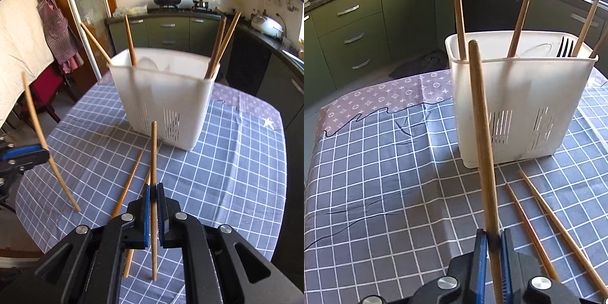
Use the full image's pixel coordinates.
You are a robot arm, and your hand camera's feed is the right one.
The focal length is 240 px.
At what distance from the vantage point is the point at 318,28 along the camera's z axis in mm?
1203

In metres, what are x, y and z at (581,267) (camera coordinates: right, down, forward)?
(0.135, 0.126, 0.213)

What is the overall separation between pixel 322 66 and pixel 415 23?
0.73m

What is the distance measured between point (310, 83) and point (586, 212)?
178.1cm

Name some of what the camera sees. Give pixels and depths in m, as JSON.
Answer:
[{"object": "white caddy", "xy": [521, 111], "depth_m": 0.237}, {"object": "tablecloth", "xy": [369, 172], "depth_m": 0.319}]

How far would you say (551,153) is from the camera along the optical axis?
311 mm

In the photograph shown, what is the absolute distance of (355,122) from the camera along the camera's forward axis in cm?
39.0

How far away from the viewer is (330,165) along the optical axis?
335mm

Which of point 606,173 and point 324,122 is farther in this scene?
point 324,122

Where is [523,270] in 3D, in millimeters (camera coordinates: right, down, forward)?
(25, 46, 82)

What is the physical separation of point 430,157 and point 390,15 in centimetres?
155.6

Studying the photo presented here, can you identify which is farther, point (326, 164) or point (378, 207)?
point (326, 164)

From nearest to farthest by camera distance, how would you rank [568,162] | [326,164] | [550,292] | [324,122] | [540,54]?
[550,292]
[540,54]
[568,162]
[326,164]
[324,122]

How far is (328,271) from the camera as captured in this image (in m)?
0.23

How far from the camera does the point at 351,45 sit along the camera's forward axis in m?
1.45

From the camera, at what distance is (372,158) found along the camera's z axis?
1.097ft

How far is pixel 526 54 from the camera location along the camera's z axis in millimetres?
245

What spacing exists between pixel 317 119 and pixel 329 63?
417 millimetres
